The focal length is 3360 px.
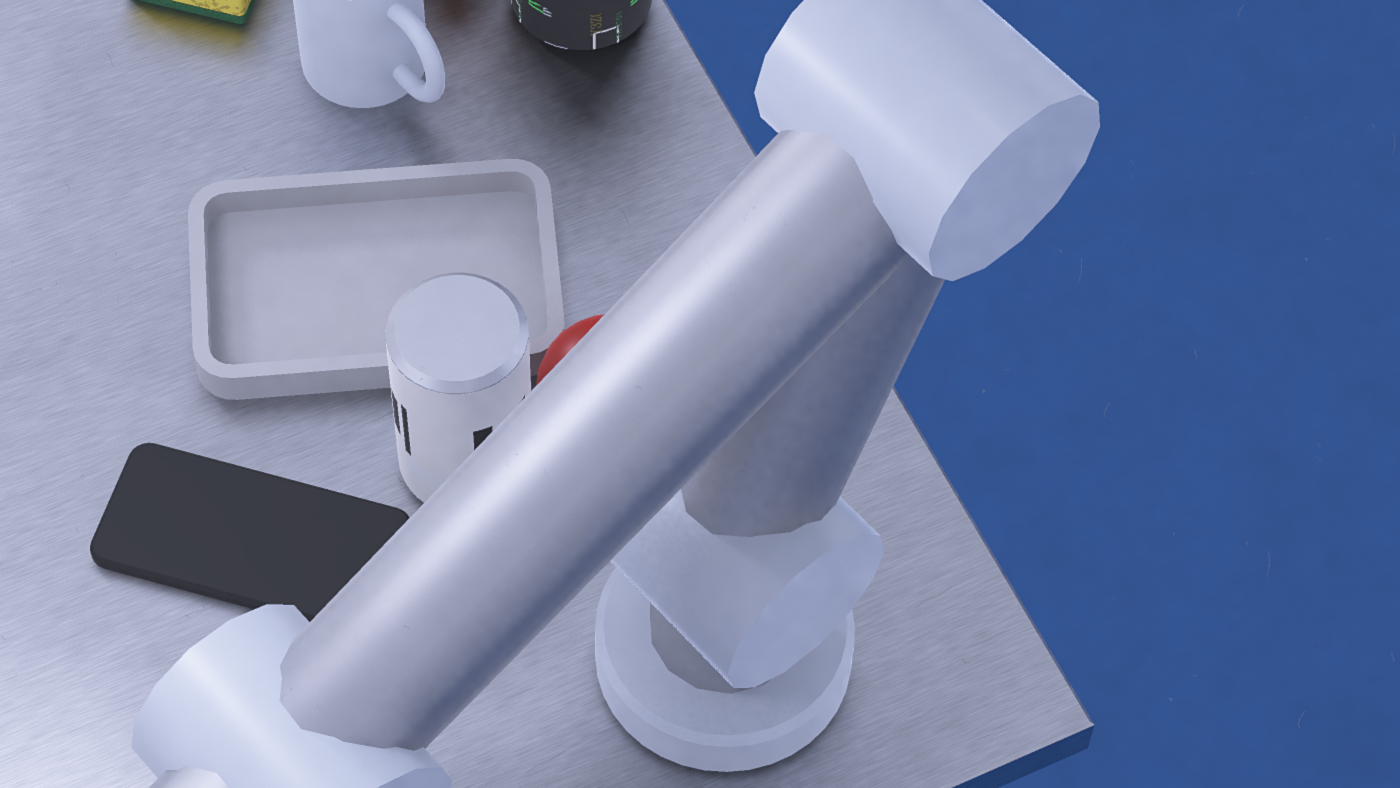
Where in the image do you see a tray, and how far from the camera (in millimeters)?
(347, 262), 1706 millimeters

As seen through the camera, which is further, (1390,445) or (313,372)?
(1390,445)

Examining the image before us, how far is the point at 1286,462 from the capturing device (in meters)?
2.741

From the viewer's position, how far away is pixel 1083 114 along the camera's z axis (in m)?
1.301

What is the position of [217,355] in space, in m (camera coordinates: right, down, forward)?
(-0.241, -0.019, 1.675)

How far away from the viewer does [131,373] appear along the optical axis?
5.486 feet

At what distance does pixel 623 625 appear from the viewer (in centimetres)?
156.6

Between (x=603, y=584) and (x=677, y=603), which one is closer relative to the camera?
(x=677, y=603)

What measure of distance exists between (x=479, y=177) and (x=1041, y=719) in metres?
0.403

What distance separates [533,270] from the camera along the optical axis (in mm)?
1706

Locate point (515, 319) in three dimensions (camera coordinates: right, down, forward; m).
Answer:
(-0.085, -0.034, 1.549)

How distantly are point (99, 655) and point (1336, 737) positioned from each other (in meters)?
1.294

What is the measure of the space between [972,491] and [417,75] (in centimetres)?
105.5

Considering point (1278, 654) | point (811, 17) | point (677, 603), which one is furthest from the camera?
point (1278, 654)

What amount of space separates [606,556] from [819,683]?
0.719 feet

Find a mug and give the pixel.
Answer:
(368, 51)

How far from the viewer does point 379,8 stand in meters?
1.692

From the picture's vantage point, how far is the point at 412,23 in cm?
168.9

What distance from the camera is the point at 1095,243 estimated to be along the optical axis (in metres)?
2.849
